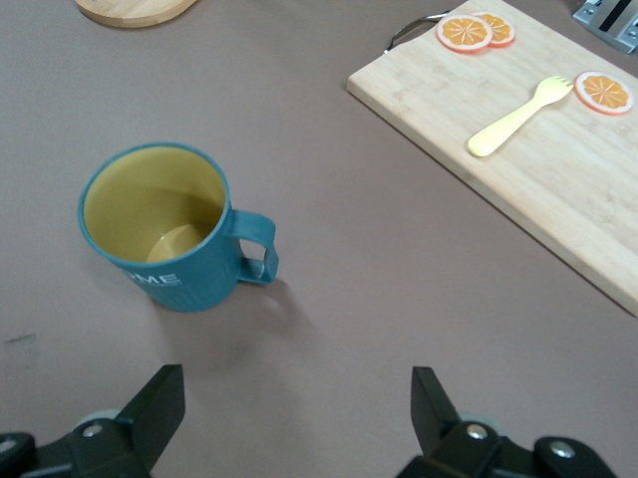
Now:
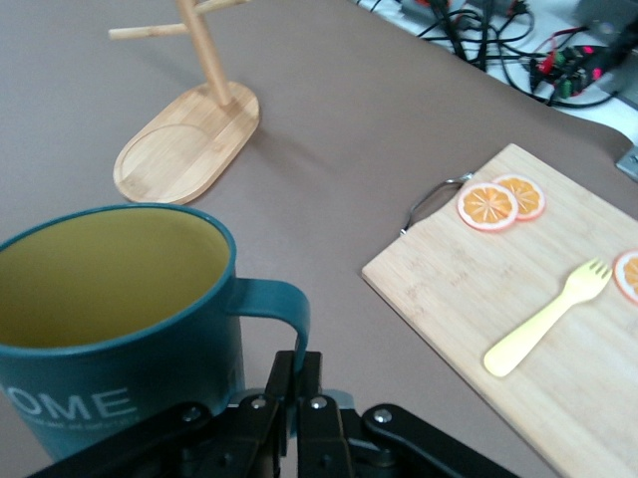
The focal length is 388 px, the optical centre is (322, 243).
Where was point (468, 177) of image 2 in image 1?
[443, 15]
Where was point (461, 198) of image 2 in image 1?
[439, 26]
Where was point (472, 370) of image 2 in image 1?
[456, 154]
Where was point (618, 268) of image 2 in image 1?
[578, 82]
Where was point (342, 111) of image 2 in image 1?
out of view
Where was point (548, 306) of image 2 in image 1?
[521, 107]
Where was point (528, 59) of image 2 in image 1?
out of view
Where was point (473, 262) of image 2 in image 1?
[452, 75]
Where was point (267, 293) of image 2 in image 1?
moved
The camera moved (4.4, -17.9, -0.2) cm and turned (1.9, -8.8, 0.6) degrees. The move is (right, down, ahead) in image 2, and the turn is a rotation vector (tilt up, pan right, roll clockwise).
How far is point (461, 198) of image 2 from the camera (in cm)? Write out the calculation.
Match in image 1: (439, 26)
Lens distortion: small
With the camera's turn undone = (439, 26) rotated by (-1.9, 8.8, -0.6) degrees = (502, 29)
Parallax in y = 29 − 198 = -169 px
Pixels from centre = 29 − 243 = -214 px
Depth = (focal length × move down − pixels from centre × move ahead) / parallax = (388 × (-17.9) − (-214) × (-0.2)) / (-169) = (-6945.2 − 42.8) / (-169) = -6988 / (-169) = 41.3 cm
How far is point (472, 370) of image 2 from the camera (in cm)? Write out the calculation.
Match in image 1: (456, 154)
Lens distortion: small
With the camera's turn undone = (456, 154) rotated by (-1.9, 8.8, -0.6) degrees = (525, 160)
Parallax in y = 160 − 370 = -210 px
Pixels from centre = 160 − 243 = -83 px
Depth = (focal length × move down − pixels from centre × move ahead) / parallax = (388 × (-17.9) − (-83) × (-0.2)) / (-210) = (-6945.2 − 16.6) / (-210) = -6961.8 / (-210) = 33.2 cm
